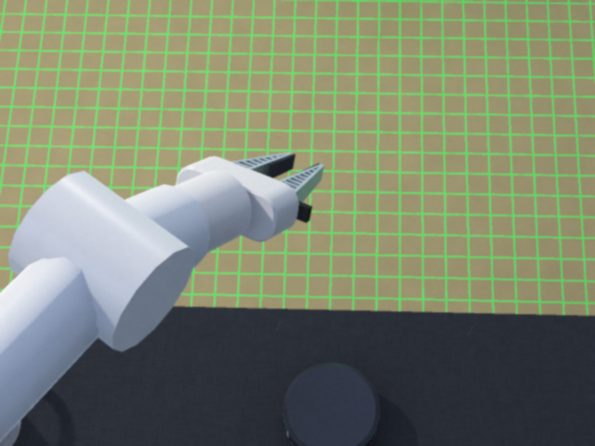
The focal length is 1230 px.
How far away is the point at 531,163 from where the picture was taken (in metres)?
2.12

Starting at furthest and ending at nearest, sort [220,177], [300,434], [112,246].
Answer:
[300,434] → [220,177] → [112,246]

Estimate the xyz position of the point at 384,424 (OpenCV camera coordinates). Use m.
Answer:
(0.077, 0.179, 1.098)

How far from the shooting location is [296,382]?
1.08 m

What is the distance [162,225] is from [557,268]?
1.41 meters

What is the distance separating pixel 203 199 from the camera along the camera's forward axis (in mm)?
773

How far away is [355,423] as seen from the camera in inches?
41.88

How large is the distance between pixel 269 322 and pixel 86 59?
120.4cm

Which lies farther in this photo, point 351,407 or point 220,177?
point 351,407

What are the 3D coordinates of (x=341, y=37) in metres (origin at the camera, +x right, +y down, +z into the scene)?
(0.080, -0.334, 2.223)

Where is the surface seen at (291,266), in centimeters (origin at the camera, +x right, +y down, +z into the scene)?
(-1.0, 7.2, 205.8)

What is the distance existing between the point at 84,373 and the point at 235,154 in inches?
41.41

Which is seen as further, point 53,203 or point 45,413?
point 45,413

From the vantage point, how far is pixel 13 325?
661 millimetres

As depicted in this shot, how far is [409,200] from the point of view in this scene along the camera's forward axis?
82.60 inches

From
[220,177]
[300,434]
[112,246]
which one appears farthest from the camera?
[300,434]

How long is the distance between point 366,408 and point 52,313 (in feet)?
1.50

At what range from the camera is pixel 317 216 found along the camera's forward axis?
6.860ft

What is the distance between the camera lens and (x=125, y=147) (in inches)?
84.68

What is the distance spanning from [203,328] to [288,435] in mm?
133

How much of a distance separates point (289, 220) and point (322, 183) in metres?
1.29

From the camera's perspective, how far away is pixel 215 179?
0.80 m
